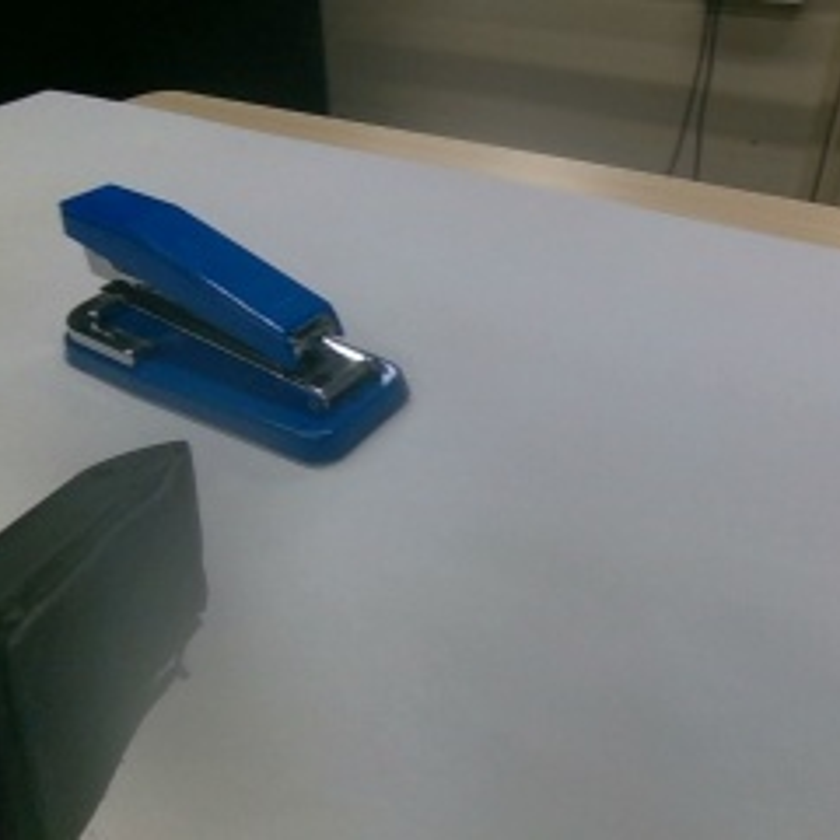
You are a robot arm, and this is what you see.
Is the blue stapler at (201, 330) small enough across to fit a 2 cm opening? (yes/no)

No.

